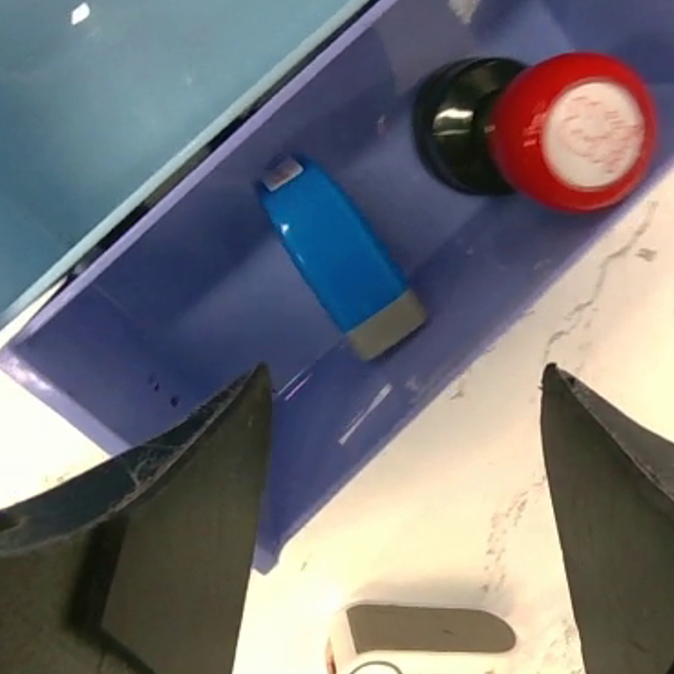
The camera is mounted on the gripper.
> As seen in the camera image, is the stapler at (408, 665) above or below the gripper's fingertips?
below
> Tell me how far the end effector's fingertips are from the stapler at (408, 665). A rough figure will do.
13 centimetres
